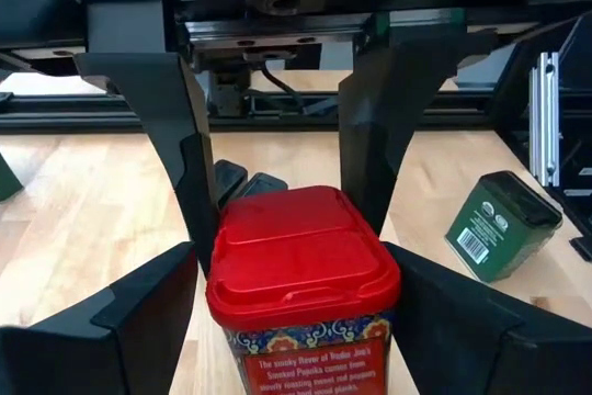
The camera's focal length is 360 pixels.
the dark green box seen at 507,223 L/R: right
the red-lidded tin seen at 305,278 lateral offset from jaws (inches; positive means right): 0.1
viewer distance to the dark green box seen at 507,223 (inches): 10.9
